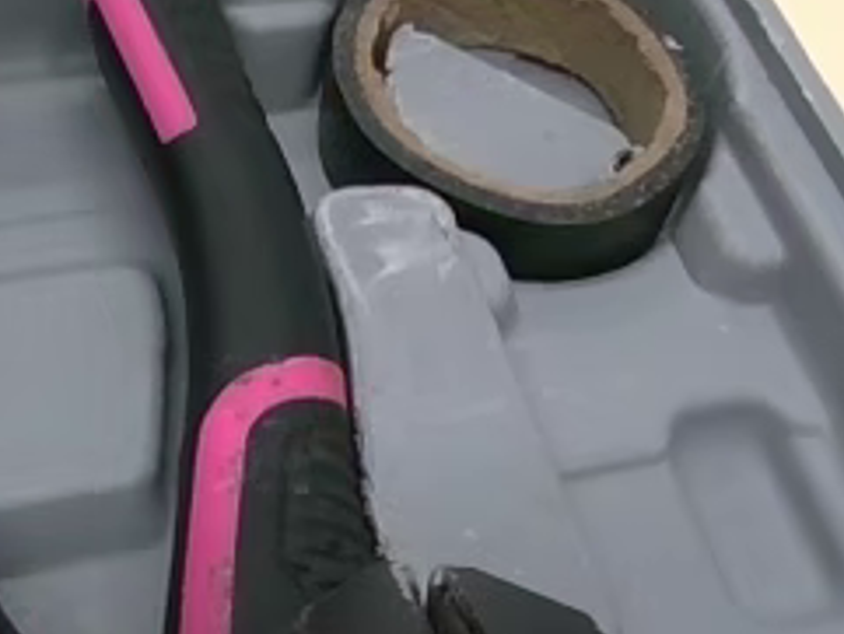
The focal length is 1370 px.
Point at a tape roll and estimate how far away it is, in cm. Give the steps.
Position in the image: (523, 5)
Endpoints: (336, 15), (682, 191)
Apparent size = sqrt((682 - 336)^2 + (191 - 15)^2) = 388 px
Real size ≈ 4.2 cm
Distance = focal length * real size / apparent size = 1370 * 4.2 / 388 = 14.8 cm
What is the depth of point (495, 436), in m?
0.124
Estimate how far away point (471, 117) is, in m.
0.149
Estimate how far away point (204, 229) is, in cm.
12.7
